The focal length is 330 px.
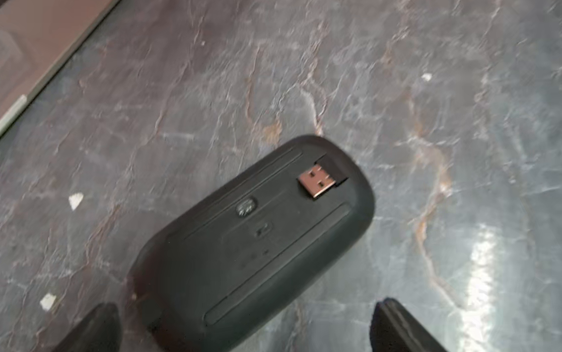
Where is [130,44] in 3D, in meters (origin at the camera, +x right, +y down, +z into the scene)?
(-0.111, -0.090, 0.227)

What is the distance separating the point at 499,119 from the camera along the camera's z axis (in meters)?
0.191

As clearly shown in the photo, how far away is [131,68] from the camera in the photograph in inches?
8.56

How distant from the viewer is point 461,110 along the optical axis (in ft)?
0.638

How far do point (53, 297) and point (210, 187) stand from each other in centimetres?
8.9

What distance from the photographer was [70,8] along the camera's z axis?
0.237 meters

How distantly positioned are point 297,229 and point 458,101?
12.2 centimetres

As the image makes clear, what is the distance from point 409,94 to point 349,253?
95mm

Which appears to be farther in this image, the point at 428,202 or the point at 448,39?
the point at 448,39

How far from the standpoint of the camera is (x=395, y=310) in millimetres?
95

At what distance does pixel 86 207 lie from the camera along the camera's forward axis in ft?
0.584

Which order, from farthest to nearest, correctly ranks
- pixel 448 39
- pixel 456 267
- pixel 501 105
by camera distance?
pixel 448 39 > pixel 501 105 > pixel 456 267

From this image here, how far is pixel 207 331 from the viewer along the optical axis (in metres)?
0.133

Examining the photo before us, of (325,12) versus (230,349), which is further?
(325,12)

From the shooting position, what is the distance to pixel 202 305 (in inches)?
5.35

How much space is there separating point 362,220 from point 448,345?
54 millimetres

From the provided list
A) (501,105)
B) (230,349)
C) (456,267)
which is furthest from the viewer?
(501,105)

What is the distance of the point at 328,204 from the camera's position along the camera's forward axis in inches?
5.93

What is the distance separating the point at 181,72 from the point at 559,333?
22.1 centimetres

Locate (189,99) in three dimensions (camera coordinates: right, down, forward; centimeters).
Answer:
(-5.9, -4.6, 20.5)

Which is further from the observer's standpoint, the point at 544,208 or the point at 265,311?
the point at 544,208

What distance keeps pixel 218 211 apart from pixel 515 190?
0.466 ft

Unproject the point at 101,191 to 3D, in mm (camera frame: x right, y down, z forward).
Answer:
(-101, 8, 181)
